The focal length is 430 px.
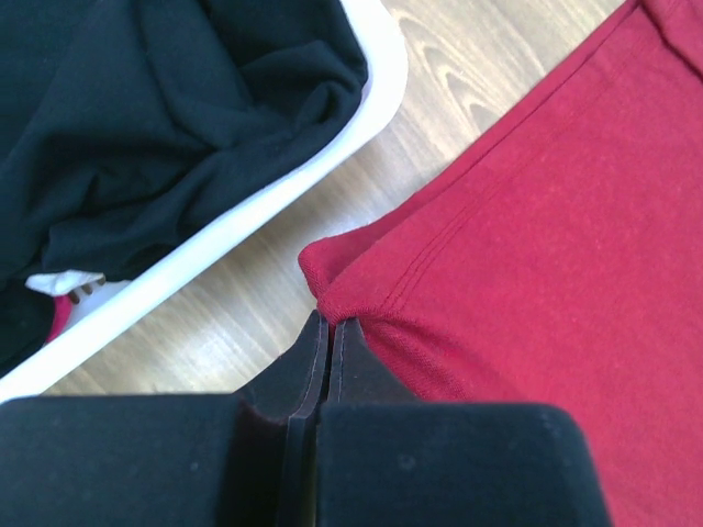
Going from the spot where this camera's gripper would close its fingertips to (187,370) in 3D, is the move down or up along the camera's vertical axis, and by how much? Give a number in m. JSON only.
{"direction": "down", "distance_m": 0.047}

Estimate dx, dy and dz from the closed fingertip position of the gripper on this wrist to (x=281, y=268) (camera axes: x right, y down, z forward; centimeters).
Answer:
(-4.1, -1.9, 13.3)

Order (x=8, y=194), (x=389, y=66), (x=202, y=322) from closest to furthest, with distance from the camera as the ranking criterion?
(x=8, y=194) < (x=389, y=66) < (x=202, y=322)

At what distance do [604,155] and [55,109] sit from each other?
1.051ft

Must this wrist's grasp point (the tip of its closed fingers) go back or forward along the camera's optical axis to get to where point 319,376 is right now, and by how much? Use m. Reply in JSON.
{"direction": "back", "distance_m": 0.059}

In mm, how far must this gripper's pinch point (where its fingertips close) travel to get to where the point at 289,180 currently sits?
65

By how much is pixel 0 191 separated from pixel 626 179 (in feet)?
1.159

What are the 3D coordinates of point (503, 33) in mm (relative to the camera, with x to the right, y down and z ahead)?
(106, -167, 302)

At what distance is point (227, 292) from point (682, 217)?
32.1 centimetres

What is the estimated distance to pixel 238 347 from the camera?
27.8 cm

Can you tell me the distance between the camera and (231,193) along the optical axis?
0.569 ft

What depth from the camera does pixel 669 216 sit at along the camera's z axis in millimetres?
303

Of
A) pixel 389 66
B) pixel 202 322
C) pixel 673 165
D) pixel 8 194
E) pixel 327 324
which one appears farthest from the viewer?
pixel 673 165

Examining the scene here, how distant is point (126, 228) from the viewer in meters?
0.165

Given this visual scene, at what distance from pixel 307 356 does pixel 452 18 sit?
29.1 centimetres

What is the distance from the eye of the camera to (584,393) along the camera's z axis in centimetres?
29.0

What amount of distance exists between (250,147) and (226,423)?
0.525 ft

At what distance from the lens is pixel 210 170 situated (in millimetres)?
174

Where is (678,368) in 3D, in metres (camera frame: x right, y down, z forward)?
(0.228, 0.070, 0.300)

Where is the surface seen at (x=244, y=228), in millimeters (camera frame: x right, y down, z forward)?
(-45, -16, 177)

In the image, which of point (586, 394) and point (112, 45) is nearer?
point (112, 45)

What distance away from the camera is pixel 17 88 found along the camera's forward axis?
0.595 ft

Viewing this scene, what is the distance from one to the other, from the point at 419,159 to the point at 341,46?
0.383ft

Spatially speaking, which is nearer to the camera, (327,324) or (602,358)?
(327,324)

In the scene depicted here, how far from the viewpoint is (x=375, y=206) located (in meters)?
0.289

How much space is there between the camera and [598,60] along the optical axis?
305 mm
